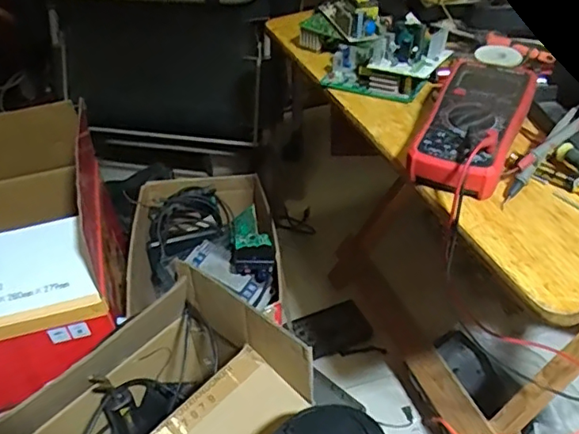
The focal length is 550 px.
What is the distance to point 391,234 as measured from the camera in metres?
1.098

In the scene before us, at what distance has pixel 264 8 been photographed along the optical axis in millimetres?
1033

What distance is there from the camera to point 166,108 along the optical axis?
46.52 inches

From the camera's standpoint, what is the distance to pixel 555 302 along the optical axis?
16.72 inches

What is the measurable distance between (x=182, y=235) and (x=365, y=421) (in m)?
0.677

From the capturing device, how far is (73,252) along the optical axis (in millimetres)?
824

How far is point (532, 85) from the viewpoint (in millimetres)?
577

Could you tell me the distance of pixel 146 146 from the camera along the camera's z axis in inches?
51.42

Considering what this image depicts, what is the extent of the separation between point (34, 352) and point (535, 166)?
2.408ft

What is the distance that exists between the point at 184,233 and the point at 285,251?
0.229 meters

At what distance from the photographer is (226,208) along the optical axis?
117.2 centimetres

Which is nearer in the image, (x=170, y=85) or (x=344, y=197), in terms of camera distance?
(x=170, y=85)

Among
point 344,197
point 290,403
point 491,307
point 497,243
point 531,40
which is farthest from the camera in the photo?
point 344,197

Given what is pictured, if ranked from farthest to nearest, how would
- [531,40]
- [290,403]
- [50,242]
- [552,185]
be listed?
[50,242], [531,40], [290,403], [552,185]

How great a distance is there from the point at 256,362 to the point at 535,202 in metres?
0.371

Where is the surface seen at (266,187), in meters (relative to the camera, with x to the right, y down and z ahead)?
(-0.054, -0.069, 1.279)

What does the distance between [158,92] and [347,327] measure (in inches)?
24.77

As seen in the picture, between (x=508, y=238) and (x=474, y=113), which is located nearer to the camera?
(x=508, y=238)

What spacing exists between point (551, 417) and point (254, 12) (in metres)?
0.859

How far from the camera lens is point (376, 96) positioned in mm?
671

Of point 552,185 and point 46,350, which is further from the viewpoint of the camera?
point 46,350

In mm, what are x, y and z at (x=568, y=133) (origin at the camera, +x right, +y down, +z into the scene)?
(269, -81, 529)

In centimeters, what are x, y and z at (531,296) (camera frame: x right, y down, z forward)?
(19.0, 6.3, 43.1)
